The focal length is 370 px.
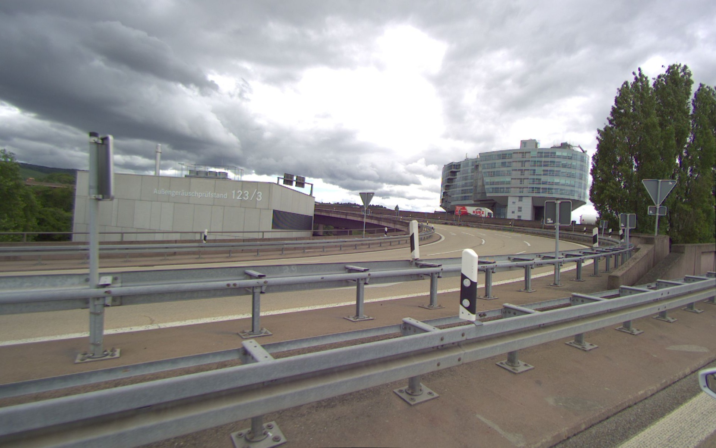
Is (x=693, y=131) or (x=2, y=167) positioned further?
(x=2, y=167)

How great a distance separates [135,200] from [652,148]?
66.9 m

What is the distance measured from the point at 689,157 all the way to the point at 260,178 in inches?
2007

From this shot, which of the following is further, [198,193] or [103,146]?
[198,193]

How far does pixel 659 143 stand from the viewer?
102 feet

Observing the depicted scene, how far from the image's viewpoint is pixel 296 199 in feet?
220

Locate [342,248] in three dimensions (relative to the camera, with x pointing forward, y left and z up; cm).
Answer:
(2052, 104, -116)

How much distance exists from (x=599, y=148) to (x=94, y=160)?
37796 millimetres

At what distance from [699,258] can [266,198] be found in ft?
169

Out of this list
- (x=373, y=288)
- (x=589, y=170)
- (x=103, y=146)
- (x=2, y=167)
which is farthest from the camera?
(x=2, y=167)

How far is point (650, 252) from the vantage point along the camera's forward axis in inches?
363

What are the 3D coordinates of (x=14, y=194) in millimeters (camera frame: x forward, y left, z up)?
(47782, 45018, 4024)

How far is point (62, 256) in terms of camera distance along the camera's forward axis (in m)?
13.9

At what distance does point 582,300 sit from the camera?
380cm

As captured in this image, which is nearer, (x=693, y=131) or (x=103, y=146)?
(x=103, y=146)

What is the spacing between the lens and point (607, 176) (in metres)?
31.7

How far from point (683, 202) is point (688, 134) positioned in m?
6.39

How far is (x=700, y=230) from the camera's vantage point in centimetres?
3450

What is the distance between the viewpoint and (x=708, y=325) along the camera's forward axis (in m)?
5.50

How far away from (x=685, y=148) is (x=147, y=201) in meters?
69.2

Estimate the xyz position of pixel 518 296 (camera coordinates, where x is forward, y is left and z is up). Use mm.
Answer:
(5889, -2535, -1076)

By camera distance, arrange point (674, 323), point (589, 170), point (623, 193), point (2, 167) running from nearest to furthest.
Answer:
point (674, 323) < point (623, 193) < point (589, 170) < point (2, 167)

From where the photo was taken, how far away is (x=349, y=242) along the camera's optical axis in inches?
920
